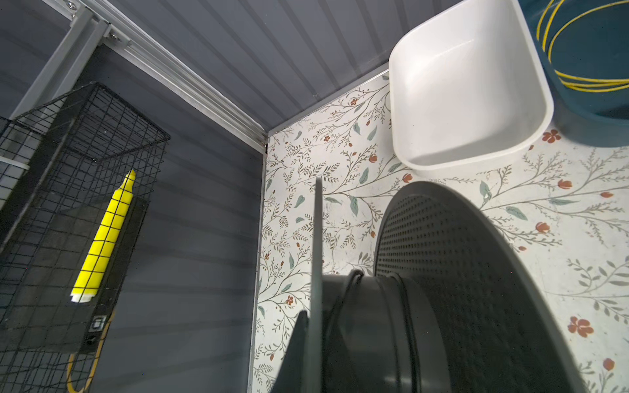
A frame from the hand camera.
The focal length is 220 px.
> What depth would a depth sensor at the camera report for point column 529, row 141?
227 millimetres from the camera.
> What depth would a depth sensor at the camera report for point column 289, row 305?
409 millimetres from the camera.
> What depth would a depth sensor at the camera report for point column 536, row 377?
60 millimetres from the camera.
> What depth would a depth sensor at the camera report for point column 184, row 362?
373 millimetres from the camera.
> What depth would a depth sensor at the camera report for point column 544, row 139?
275 millimetres from the camera.
